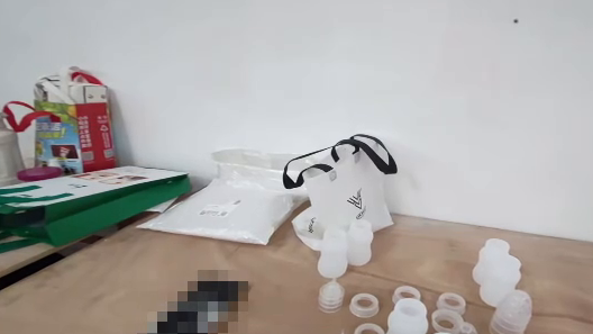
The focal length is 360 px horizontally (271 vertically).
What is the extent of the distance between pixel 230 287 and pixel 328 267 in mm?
159

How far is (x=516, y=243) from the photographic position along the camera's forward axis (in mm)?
730

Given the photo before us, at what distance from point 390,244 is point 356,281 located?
0.496ft

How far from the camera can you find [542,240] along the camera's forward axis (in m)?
0.742

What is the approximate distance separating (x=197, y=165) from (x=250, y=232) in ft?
1.367

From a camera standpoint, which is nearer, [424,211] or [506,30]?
[506,30]

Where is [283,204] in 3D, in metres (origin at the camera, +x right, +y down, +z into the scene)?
(-0.023, 0.108, 0.818)

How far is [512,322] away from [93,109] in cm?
106.7

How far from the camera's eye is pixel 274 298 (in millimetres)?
611

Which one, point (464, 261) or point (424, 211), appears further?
point (424, 211)

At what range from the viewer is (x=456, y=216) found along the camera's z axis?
81.5 cm

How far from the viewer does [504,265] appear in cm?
53.4

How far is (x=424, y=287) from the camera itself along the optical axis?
0.597 m

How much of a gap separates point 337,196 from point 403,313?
0.856 ft

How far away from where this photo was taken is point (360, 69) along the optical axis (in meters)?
0.763

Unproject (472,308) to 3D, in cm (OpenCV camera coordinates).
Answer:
(28.0, 29.7, 54.6)

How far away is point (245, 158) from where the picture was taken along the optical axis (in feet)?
3.172

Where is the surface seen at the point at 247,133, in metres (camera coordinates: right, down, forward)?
(-0.120, -0.113, 0.958)

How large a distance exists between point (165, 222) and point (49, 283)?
8.21 inches

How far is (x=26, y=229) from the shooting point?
2.754ft

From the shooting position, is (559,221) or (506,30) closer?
(506,30)
